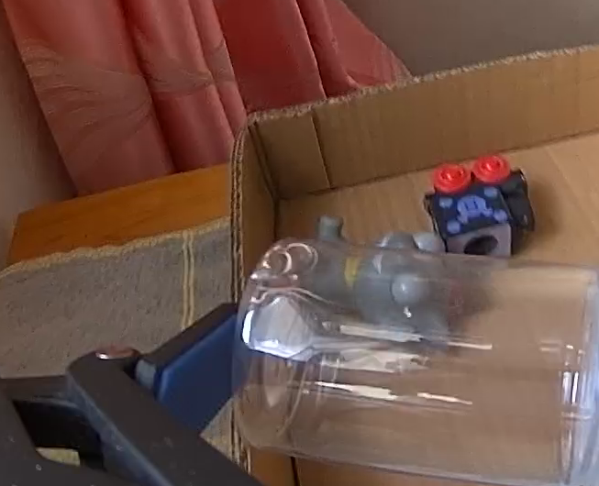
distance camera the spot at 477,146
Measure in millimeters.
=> ~384 mm
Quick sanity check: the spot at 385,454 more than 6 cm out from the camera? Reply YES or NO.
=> YES
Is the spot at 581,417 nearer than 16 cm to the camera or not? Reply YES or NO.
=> YES
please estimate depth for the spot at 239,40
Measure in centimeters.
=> ~70.4 cm
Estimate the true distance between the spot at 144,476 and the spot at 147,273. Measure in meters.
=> ~0.325 m
